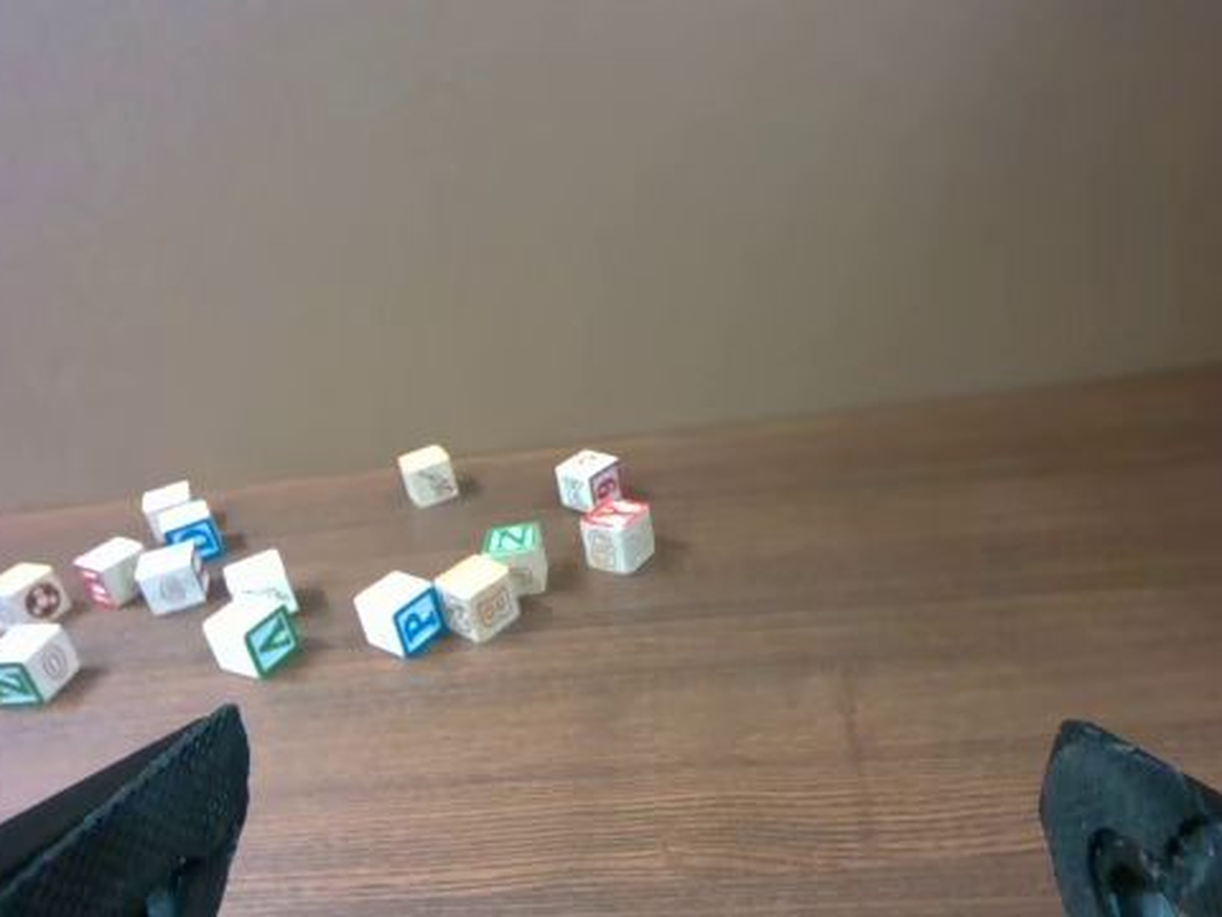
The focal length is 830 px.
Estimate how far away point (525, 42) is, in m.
0.523
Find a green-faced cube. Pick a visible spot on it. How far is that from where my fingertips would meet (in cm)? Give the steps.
Where the fingertips would meet: at (644, 760), depth ≈ 9.5 cm
Green-faced cube: at (515, 548), depth ≈ 45.3 cm
Ahead = object depth − fingertip depth = 45.3 − 9.5 = 35.8 cm
Right of the fingertips ≈ -7.1 cm
Down from the fingertips ≈ 1.6 cm
Straight-line distance = √(ahead² + right² + down²) = √(35.8² + (-7.1)² + 1.6²) = 36.5 cm
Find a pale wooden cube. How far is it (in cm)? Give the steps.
Location: (477, 584)
Edge pixels: (466, 560), (489, 639)
Apparent span = √((489 − 466)² + (639 − 560)²) = 82 px
Physical span ≈ 4.3 cm
Distance = focal length × physical span ÷ apparent span = 830 × 4.3 ÷ 82 = 43.5 cm
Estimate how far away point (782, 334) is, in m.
0.607
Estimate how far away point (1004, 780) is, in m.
0.306
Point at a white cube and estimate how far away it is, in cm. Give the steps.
Location: (29, 663)
Edge pixels: (0, 636), (55, 692)
Apparent span = √((55 − 0)² + (692 − 636)²) = 78 px
Physical span ≈ 4.1 cm
Distance = focal length × physical span ÷ apparent span = 830 × 4.1 ÷ 78 = 43.6 cm
